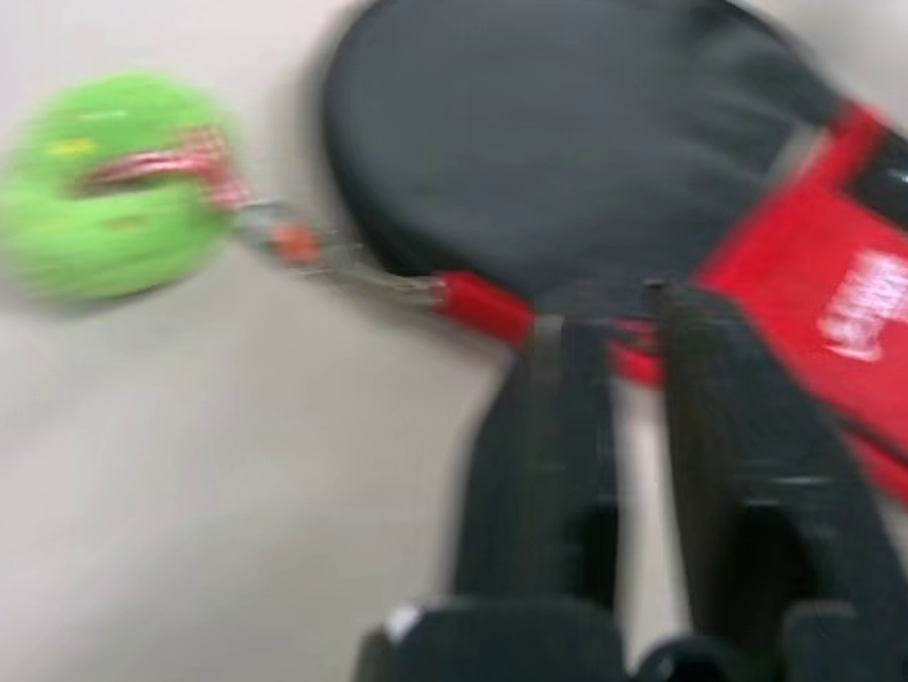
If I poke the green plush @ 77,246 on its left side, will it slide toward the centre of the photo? yes
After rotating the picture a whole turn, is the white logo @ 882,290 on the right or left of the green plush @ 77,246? right
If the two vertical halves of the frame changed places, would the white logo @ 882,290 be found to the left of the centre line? yes
